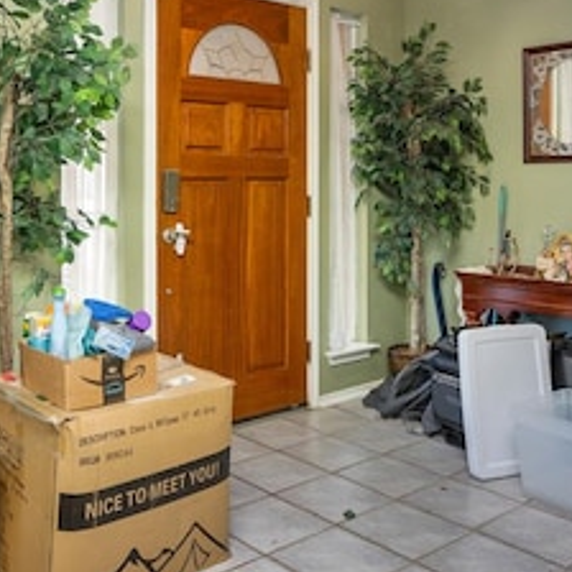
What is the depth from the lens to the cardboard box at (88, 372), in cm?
201.8
